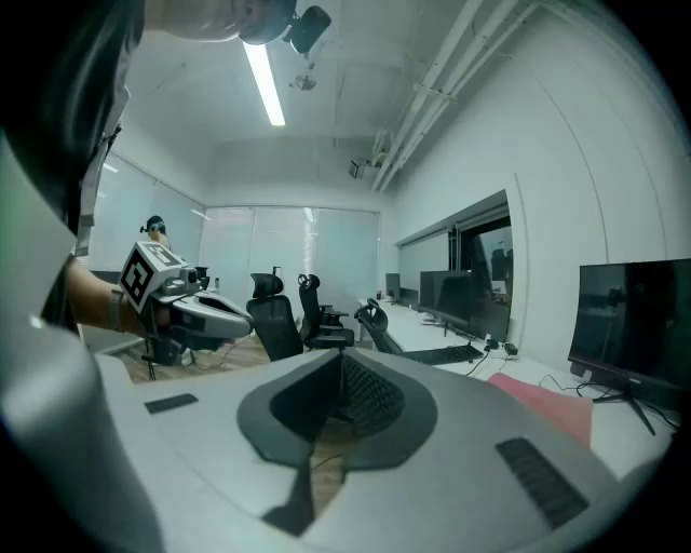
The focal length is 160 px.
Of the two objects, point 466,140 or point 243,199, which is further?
point 243,199

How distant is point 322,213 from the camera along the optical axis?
110.95 inches

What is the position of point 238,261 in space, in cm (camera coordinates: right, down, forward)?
(-192.8, -17.4, 266.3)

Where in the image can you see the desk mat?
(545, 403)

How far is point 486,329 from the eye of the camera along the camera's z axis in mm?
850

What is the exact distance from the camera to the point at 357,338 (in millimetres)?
2790

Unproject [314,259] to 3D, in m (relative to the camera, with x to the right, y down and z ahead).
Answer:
(-0.518, -0.205, 2.808)

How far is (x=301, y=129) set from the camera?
2.378m

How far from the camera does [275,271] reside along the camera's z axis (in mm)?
2442

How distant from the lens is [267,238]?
272.0cm

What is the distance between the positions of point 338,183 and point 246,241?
78.51 inches

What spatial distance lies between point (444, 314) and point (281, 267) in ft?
8.212

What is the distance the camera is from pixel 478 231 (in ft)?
4.289

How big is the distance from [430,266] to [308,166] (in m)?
2.733

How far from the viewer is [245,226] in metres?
2.676

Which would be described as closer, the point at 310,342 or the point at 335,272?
the point at 310,342

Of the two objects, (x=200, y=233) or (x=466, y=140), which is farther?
(x=200, y=233)

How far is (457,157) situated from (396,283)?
1.710 meters
